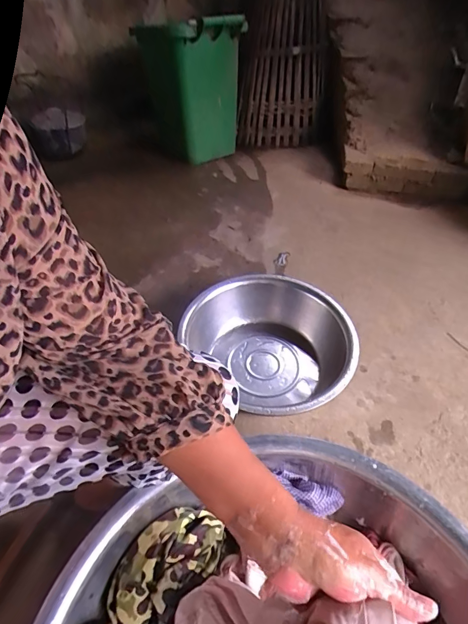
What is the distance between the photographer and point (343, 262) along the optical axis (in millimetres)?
1329

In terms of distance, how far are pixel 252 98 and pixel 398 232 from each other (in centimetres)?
101.7

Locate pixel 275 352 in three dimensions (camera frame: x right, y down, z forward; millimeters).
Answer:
(114, 111, 1031)

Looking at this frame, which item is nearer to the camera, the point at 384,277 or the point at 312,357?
the point at 312,357

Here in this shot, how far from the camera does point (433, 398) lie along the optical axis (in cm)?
95.0

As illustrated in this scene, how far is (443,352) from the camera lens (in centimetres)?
104.7

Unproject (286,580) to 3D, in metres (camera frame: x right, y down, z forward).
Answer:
(0.040, 0.207, 0.291)

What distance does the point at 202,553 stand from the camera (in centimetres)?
60.3

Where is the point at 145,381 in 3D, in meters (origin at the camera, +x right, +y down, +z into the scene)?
(-0.081, 0.063, 0.343)

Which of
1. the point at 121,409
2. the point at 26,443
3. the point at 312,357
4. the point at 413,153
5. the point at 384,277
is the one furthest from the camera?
the point at 413,153

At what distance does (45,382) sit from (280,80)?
1.899 m

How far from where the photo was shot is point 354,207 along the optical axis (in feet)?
5.110

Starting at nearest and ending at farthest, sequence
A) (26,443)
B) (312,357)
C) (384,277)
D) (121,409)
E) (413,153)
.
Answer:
(121,409) → (26,443) → (312,357) → (384,277) → (413,153)

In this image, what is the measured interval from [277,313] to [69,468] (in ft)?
2.380

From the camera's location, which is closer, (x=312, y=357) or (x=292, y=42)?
(x=312, y=357)

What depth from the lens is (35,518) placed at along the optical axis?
720 mm

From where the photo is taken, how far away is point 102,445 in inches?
15.67

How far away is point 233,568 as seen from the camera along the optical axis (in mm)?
612

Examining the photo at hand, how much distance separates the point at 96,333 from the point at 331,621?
0.939 feet

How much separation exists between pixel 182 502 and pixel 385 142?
1.818 m

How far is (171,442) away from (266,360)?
27.36 inches

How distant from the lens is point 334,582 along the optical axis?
28.2 centimetres

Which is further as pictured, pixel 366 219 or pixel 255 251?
pixel 366 219
